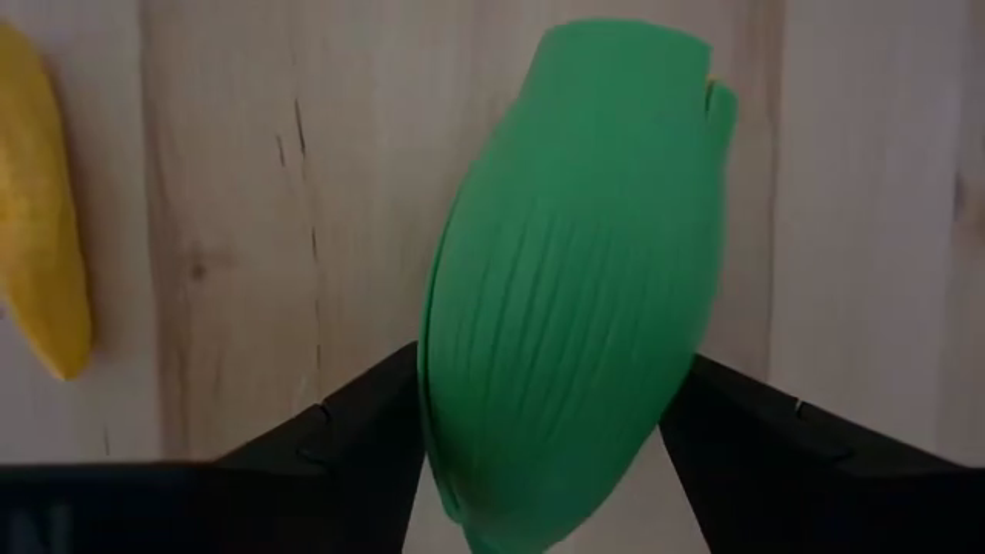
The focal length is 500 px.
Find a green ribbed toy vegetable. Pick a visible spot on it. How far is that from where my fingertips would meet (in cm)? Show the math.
Where the fingertips would meet: pixel (542, 369), depth: about 11.0 cm
Green ribbed toy vegetable: pixel (576, 271), depth: about 7.3 cm
Forward = object depth - fingertip depth = 7.3 - 11.0 = -3.7 cm
Right of the fingertips: about 0.2 cm
Down from the fingertips: about -2.1 cm
Straight-line distance = sqrt(forward^2 + right^2 + down^2) = sqrt((-3.7)^2 + 0.2^2 + (-2.1)^2) = 4.3 cm
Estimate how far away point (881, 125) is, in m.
0.12
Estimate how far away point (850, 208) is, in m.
0.12
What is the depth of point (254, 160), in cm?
10.6
